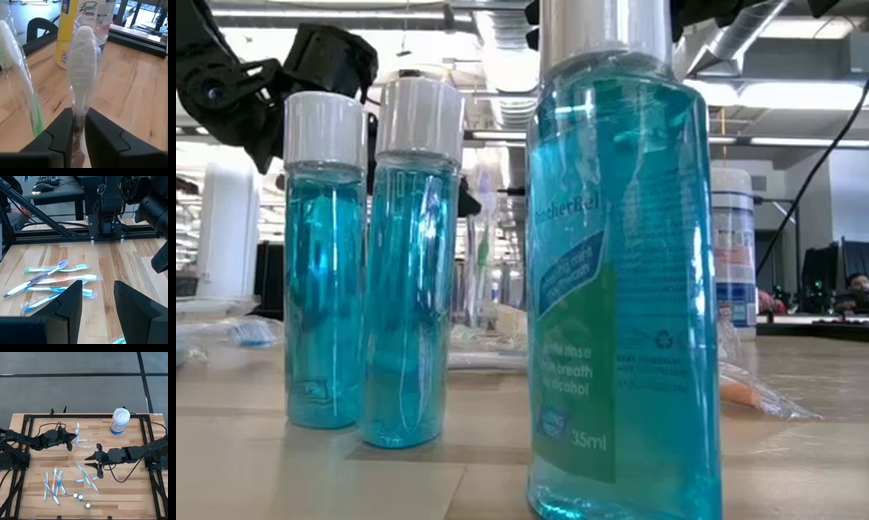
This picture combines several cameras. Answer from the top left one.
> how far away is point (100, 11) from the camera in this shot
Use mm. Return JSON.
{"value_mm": 331}
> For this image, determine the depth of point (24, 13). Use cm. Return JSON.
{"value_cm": 346.4}
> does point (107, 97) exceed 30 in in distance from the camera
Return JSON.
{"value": false}
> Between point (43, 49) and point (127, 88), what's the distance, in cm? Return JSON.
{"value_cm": 23.4}
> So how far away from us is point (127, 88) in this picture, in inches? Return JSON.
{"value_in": 15.5}
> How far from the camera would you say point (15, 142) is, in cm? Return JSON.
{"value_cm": 23.8}
